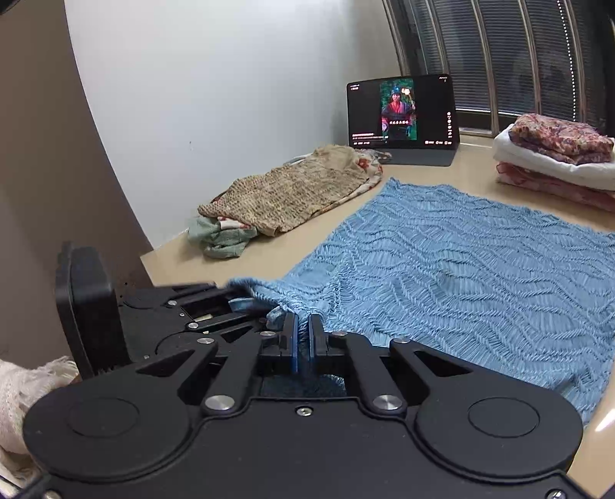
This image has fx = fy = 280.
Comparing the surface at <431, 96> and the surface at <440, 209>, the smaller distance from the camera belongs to the surface at <440, 209>.
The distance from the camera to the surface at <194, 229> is 0.462 m.
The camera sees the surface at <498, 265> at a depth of 0.252 m.
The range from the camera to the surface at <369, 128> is 0.685 m.
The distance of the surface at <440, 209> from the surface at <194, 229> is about 0.391 m.
